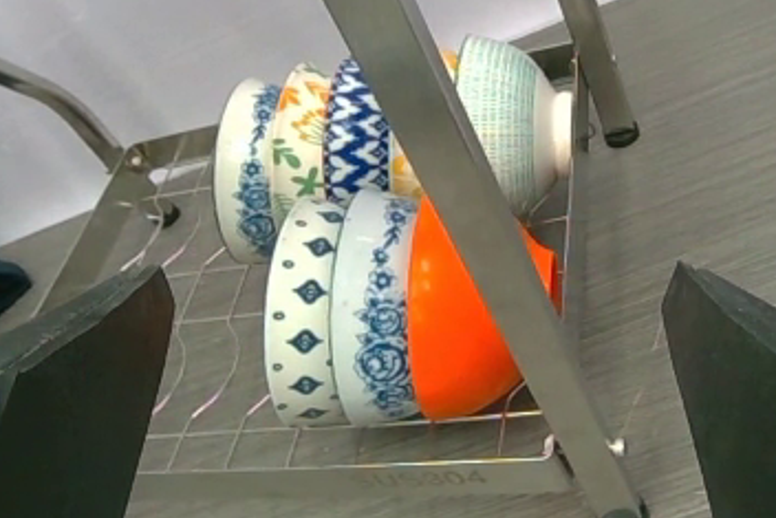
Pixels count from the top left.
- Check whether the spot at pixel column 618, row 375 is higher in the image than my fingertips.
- No.
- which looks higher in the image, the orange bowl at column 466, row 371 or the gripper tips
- The gripper tips are higher in the image.
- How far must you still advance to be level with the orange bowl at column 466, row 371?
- It's 0.09 m.
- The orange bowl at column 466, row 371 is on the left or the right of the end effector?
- I'm going with right.
